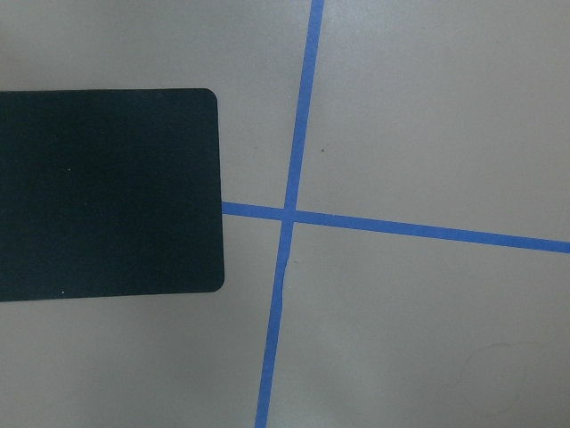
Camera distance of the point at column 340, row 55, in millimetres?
around 331 mm

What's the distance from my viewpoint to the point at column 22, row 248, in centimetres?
around 32 cm

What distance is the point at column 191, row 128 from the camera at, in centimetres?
around 33 cm

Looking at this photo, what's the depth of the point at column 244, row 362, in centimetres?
around 35 cm

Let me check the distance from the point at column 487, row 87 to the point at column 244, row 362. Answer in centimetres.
around 31 cm

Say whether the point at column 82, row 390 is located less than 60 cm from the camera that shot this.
yes

